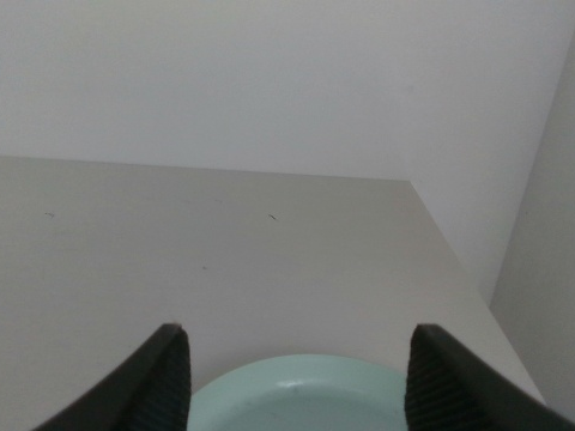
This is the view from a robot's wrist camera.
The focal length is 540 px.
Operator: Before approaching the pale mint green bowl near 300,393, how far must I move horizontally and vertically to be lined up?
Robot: 0.4 inches to the right and 5.6 inches down.
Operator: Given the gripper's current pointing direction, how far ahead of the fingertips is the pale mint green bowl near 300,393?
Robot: 6.8 inches.
